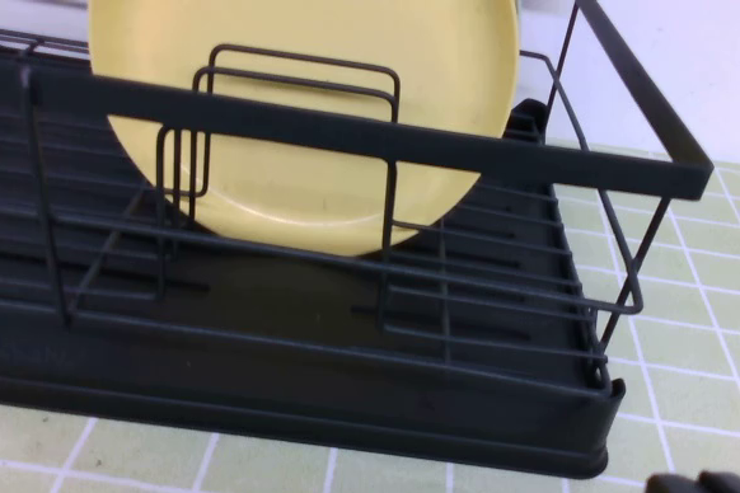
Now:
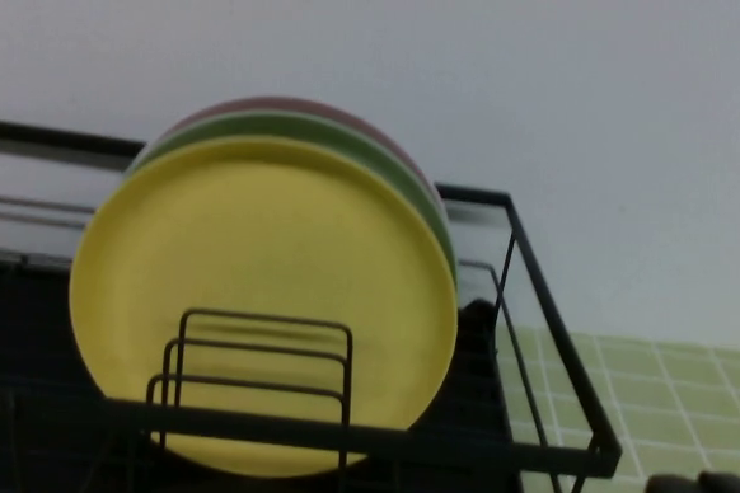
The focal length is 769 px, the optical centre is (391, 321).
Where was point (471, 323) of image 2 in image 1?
[519, 122]
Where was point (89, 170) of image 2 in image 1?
out of view
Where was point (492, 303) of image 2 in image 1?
[545, 98]
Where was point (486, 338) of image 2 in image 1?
[535, 136]
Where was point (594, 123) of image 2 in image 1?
out of view
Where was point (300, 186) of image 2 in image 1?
out of view
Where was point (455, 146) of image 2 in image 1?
out of view
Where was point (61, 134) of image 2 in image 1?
out of view
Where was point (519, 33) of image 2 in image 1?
out of view
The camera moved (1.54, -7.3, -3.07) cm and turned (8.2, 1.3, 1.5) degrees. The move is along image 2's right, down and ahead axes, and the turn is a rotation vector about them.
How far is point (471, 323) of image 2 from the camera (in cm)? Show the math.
Same point in image 1: (519, 122)
Lens distortion: small
Corrected for the turn = (519, 122) rotated by (-8.2, -1.3, -1.5) degrees = (494, 234)
Parallax in y = 234 - 323 = -89 px
Pixels from centre = 234 - 321 = -87 px
Depth = (focal length × move down - pixels from centre × move ahead) / parallax = (769 × (-7.3) - (-87) × (-3.07)) / (-89) = (-5613.7 - 267.09) / (-89) = -5880.79 / (-89) = 66.1 cm
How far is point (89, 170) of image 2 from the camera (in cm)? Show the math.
Same point in image 1: out of view, so can't triangulate
Depth ≈ 60.2 cm
